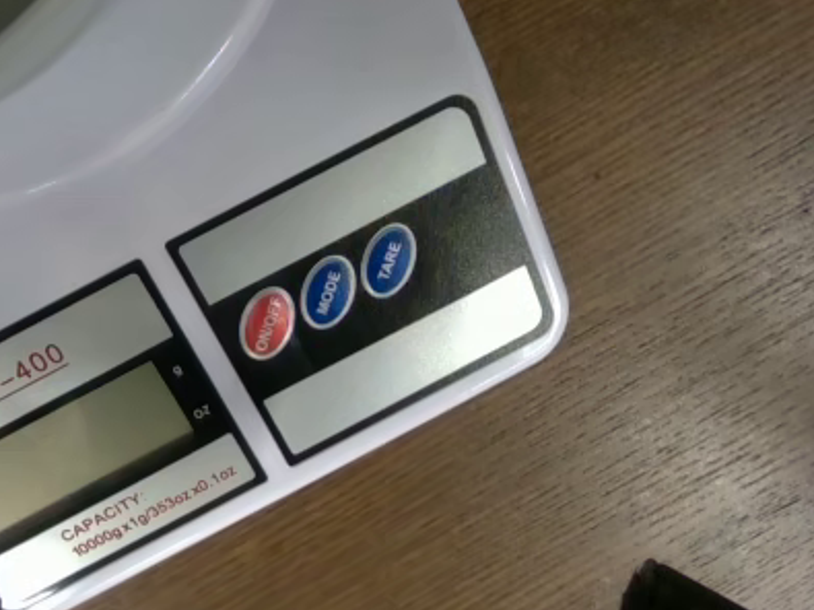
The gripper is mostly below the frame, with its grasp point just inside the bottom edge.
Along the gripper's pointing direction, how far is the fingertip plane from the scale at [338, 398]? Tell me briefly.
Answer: 0.059 meters in the pointing direction.
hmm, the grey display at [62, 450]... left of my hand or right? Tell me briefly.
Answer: Left, as far as I can tell.
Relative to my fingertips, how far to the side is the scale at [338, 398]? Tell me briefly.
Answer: For the scale at [338, 398]: 0.005 meters to the right.
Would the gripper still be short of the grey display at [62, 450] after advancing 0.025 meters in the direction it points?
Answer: Yes
